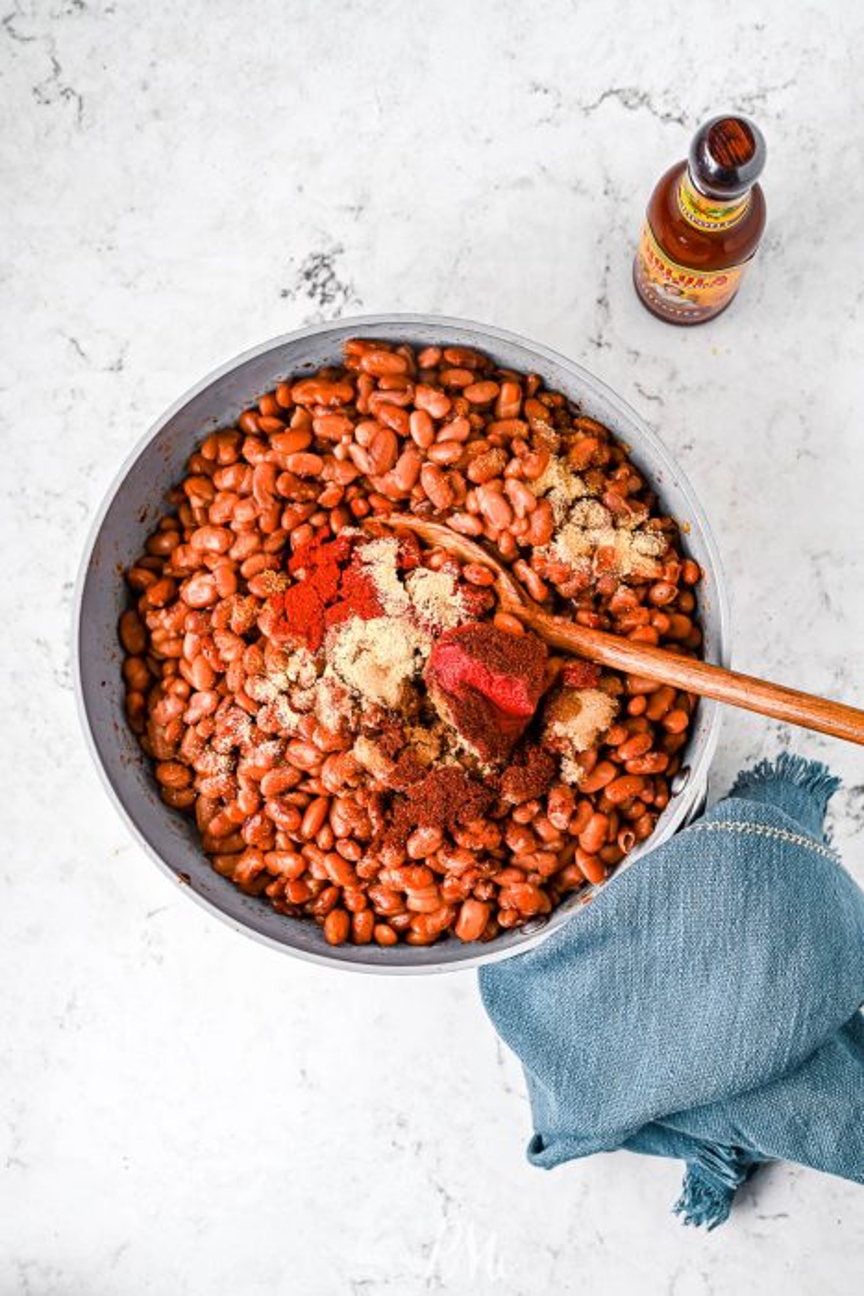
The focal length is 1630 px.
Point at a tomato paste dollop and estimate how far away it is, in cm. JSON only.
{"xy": [487, 684], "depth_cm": 64.8}
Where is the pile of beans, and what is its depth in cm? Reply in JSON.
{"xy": [315, 769], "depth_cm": 68.0}
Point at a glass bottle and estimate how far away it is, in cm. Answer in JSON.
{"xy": [703, 224], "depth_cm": 65.9}
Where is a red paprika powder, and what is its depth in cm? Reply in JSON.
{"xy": [320, 593], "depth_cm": 67.3}
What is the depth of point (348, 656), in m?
0.664
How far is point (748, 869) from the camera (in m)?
0.680
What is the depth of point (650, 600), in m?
0.686
